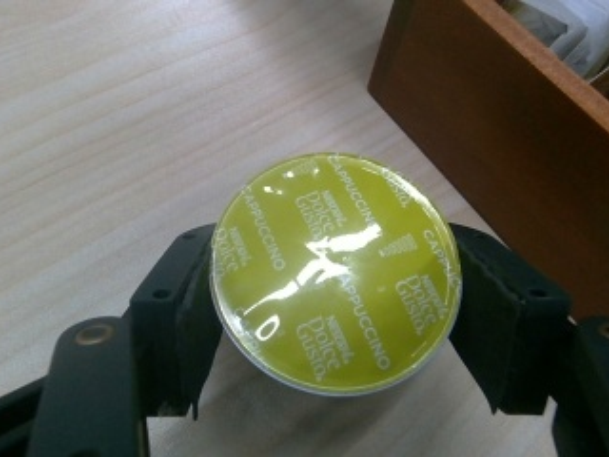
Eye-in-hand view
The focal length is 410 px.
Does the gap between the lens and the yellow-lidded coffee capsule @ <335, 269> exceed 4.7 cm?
yep

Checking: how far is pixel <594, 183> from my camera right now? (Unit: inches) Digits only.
3.8

